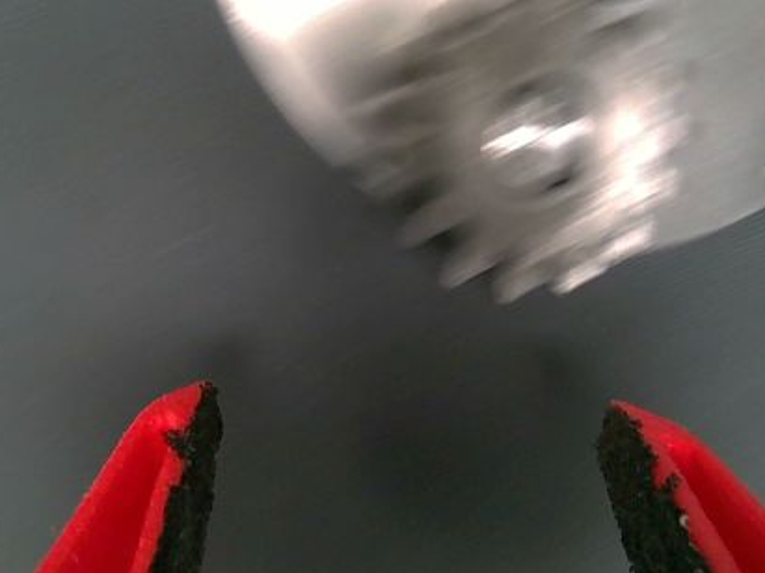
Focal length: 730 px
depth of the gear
11.6 centimetres

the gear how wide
4.9 centimetres

